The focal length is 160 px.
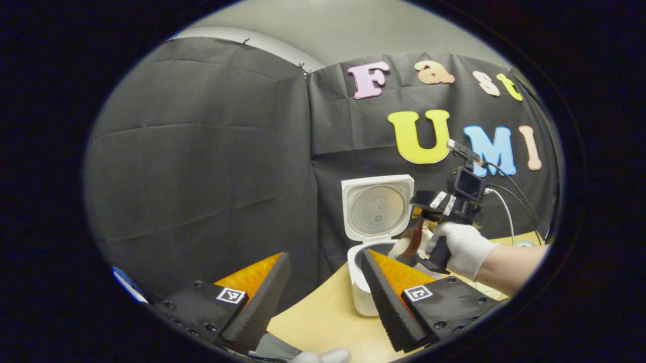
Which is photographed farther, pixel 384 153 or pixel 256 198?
pixel 384 153

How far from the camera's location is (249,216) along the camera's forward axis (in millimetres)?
658

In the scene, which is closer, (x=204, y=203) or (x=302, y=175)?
(x=204, y=203)

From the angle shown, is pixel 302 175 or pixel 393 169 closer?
pixel 393 169

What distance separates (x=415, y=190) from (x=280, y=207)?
71.1 cm

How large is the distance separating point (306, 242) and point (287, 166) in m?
0.528

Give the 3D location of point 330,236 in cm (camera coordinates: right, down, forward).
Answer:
(4.6, 40.0, 102.9)

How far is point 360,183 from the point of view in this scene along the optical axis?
0.477 meters

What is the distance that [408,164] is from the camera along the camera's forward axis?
2.450 ft

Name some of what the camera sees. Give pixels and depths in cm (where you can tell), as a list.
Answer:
- white rice cooker (359,295): 29.5 cm
- spoon (416,240)

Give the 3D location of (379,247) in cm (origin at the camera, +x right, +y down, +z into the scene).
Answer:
(20.8, 27.1, 53.7)

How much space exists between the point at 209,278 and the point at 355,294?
2.011 ft

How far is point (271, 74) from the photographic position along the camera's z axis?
0.742 metres

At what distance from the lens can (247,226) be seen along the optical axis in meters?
0.644

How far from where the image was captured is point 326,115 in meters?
0.949

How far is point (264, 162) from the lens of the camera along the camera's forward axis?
73.8 centimetres

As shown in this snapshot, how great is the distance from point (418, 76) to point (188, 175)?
1.279 m

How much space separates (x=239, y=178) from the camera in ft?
2.074
